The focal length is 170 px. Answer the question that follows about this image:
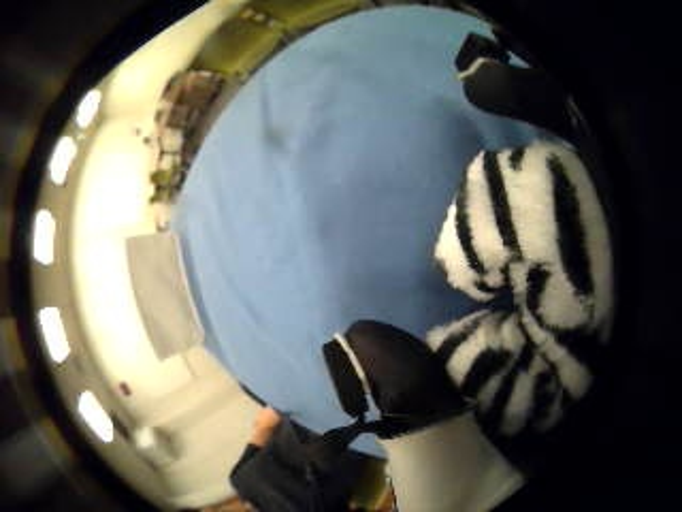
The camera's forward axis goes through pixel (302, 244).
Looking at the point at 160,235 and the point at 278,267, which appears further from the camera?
the point at 160,235

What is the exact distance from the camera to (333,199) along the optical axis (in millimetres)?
100

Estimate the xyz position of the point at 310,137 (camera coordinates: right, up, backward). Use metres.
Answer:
(0.005, 0.073, -0.099)

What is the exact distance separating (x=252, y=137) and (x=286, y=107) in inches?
1.76

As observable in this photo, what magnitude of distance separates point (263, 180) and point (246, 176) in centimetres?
2.6

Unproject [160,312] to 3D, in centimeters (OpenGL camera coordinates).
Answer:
(-36.0, -17.2, -31.4)

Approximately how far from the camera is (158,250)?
1.113ft

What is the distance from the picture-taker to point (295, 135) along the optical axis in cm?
10.5

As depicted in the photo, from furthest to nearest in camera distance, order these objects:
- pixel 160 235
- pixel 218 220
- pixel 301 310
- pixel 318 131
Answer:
pixel 160 235, pixel 218 220, pixel 301 310, pixel 318 131

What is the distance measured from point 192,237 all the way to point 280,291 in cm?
23.2

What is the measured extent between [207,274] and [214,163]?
0.554ft

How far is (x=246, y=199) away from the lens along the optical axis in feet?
0.495

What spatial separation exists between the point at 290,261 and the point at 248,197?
0.242 ft

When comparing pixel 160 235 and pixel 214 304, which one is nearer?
pixel 214 304

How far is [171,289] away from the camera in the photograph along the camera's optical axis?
0.348 metres

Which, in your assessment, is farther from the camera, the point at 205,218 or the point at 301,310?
the point at 205,218

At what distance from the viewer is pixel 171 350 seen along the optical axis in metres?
0.301

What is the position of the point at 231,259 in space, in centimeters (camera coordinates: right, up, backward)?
(-8.4, -1.7, -18.5)

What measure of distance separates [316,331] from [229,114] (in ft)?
0.811

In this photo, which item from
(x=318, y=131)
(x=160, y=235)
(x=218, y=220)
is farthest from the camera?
(x=160, y=235)

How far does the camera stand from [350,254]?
100 mm

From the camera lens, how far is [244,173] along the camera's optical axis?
0.147 meters

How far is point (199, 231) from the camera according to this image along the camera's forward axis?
0.793 ft
